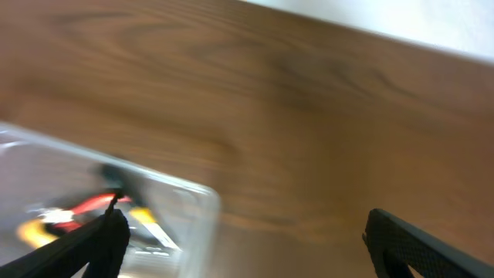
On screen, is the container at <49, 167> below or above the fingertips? above
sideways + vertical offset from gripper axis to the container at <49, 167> 10.4 inches left / 4.0 inches down
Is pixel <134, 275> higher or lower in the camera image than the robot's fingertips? lower
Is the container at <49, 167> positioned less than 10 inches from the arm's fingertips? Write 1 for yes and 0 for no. 0
